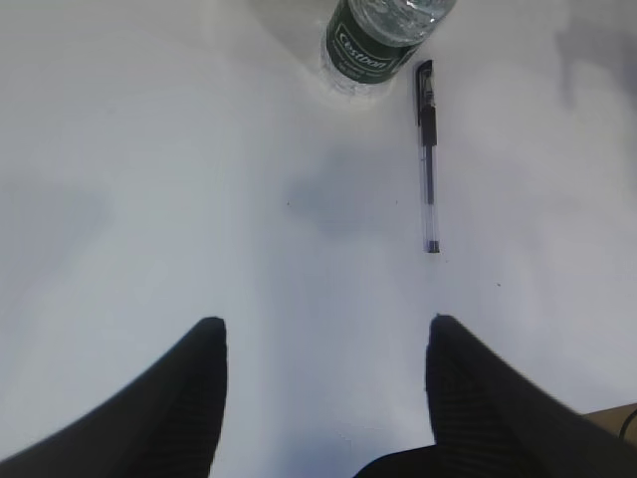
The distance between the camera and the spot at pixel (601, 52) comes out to 431 mm.
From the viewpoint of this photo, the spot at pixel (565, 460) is 64 mm away.
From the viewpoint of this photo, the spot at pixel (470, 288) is 375 mm away.
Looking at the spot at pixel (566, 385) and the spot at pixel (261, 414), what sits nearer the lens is the spot at pixel (261, 414).
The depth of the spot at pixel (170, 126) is 342 mm.
